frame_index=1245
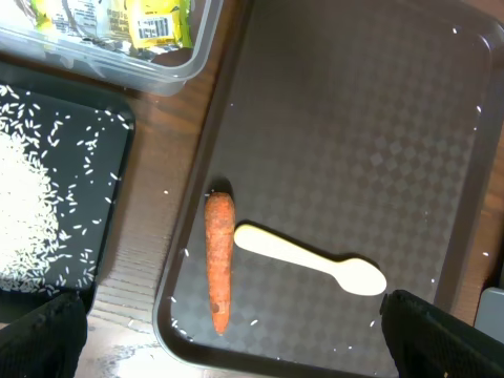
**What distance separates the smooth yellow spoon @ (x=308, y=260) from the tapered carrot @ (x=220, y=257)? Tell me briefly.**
About 3.7 inches.

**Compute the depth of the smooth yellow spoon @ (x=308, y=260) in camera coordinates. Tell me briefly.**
Around 13.2 inches.

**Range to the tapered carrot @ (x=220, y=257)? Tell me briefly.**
Looks like 11.5 inches.

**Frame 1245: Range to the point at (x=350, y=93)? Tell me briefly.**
Maybe 13.6 inches.

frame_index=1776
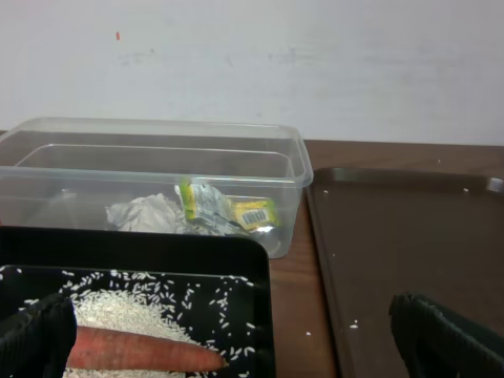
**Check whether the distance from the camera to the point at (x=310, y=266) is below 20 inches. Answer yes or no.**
yes

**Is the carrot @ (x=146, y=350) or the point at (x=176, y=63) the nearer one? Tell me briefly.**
I'd say the carrot @ (x=146, y=350).

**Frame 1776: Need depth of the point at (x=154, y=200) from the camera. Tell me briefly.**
Depth: 12.0 inches.

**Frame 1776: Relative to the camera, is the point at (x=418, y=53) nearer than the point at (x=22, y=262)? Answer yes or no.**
no

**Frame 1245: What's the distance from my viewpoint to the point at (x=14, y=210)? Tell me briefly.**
I'd say 10.6 inches.

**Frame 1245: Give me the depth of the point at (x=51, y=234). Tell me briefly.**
I'd say 11.0 inches.

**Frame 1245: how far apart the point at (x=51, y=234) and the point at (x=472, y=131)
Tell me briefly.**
Close to 17.1 inches.

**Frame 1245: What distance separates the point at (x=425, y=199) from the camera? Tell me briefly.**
It's about 14.5 inches away.

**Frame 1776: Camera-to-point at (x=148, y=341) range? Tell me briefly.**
That's 9.2 inches.

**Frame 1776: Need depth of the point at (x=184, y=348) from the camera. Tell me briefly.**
Roughly 9.3 inches.

